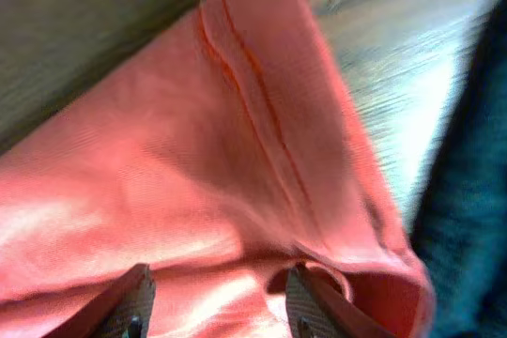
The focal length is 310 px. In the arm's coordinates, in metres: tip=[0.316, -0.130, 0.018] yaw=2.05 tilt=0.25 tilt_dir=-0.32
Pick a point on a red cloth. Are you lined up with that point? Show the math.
Red cloth: at (199, 173)
Spot straight below the gripper: (229, 229)
Gap right in the image ~ -0.011 m
Gap up in the image ~ 0.023 m
Image right, in the arm's axes = (cos(yaw), sin(yaw)) = (cos(2.05), sin(2.05)) = (-0.461, 0.887)
Image up, in the arm's axes = (-sin(yaw), cos(yaw)) = (-0.887, -0.461)
Move = gap right * image right + gap up * image up = -0.011 * (-0.461, 0.887) + 0.023 * (-0.887, -0.461) = (-0.015, -0.020) m
Target = tip + move = (0.316, -0.130) + (-0.015, -0.020) = (0.301, -0.150) m
Distance to move = sqrt((-0.015)**2 + (-0.020)**2) = 0.025 m
Lined up (within 0.02 m)? 0.025 >= 0.02, so no
